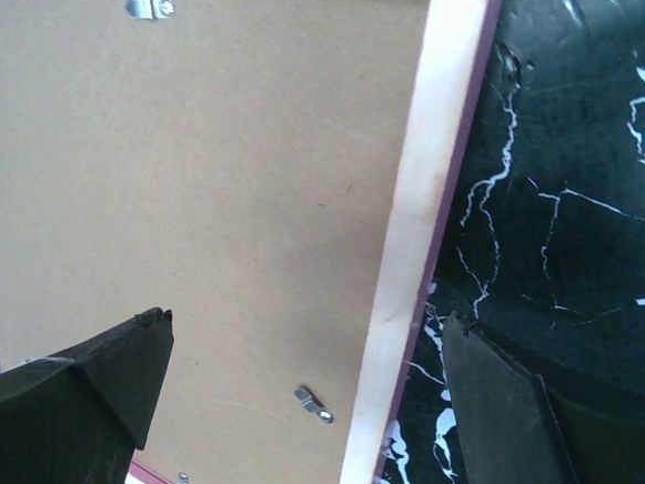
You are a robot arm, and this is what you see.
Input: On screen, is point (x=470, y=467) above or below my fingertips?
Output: below
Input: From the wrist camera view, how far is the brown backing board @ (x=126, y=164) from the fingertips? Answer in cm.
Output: 13.1
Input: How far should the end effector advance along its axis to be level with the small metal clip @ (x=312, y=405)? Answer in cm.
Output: 1.2
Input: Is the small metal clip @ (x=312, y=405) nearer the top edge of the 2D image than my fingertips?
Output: no
